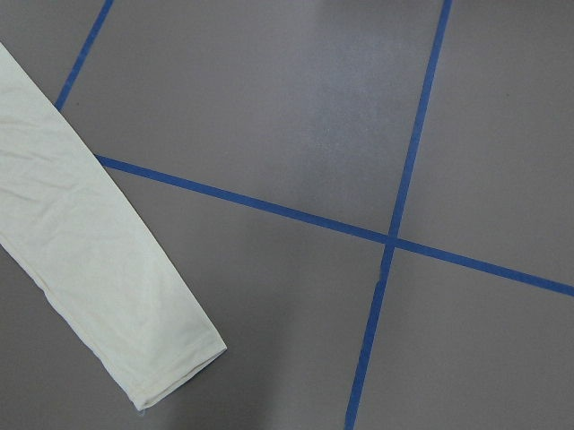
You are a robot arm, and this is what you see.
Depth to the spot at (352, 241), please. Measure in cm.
43.4
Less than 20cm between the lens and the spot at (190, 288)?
no
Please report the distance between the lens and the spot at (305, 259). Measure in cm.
43.0
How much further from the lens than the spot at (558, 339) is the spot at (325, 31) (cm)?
8.5
